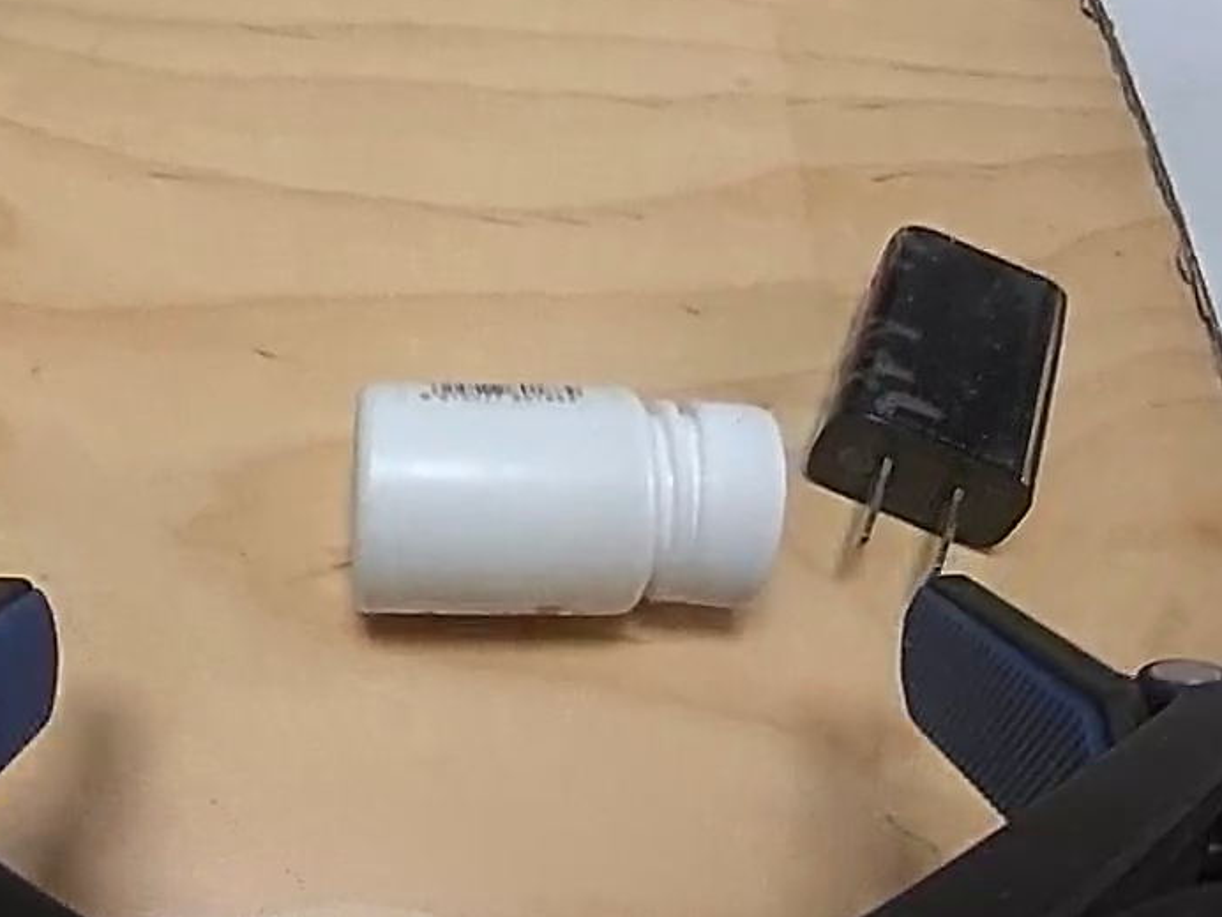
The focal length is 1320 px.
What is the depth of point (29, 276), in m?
0.220
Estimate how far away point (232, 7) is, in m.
0.267
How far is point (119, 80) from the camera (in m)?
0.252
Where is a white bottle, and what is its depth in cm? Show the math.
Pixel: (493, 499)
Endpoints: (354, 498), (783, 501)
Apparent size = sqrt((783 - 354)^2 + (501 - 498)^2) = 429 px
Physical size ≈ 5.8 cm
Distance = focal length * physical size / apparent size = 1320 * 5.8 / 429 = 17.8 cm
